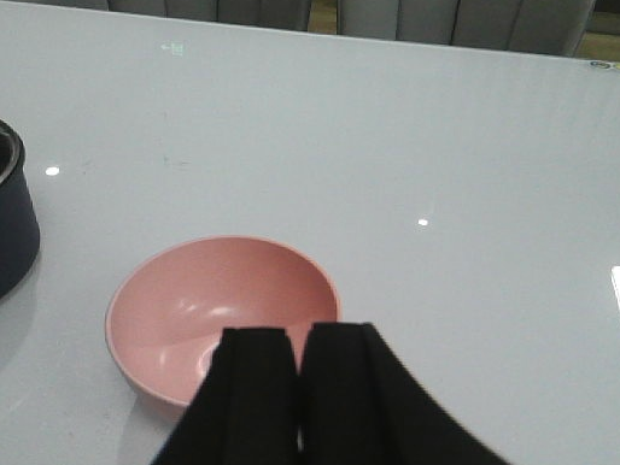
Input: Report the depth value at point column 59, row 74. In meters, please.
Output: Looks like 0.725 meters.
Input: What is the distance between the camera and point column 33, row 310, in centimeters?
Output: It's roughly 41.4 centimeters from the lens.
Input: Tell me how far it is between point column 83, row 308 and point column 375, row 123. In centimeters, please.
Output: ~37.6 centimeters
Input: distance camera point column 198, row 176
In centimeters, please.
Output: I'd say 55.6 centimeters.
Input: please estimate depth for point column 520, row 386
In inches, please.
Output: Roughly 15.2 inches from the viewpoint.
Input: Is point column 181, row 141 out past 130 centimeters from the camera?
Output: No
